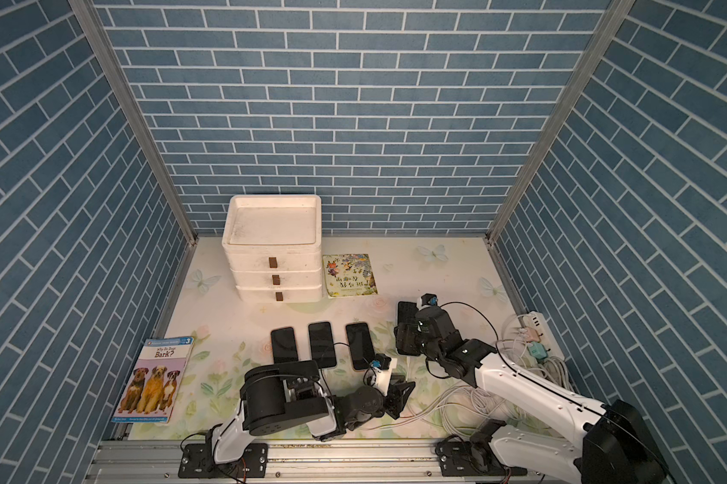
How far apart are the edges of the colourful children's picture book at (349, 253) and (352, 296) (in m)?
0.176
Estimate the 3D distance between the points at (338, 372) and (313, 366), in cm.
36.1
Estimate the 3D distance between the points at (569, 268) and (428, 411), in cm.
55.4
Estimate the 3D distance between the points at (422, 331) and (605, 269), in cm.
49.5
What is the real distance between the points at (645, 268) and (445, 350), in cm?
46.4
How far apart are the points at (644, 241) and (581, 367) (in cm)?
37.1
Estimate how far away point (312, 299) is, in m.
1.035
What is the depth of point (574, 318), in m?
0.867
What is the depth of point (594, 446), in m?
0.407
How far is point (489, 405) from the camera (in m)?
0.832
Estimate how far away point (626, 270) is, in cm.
71.4
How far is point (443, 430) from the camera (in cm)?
79.2
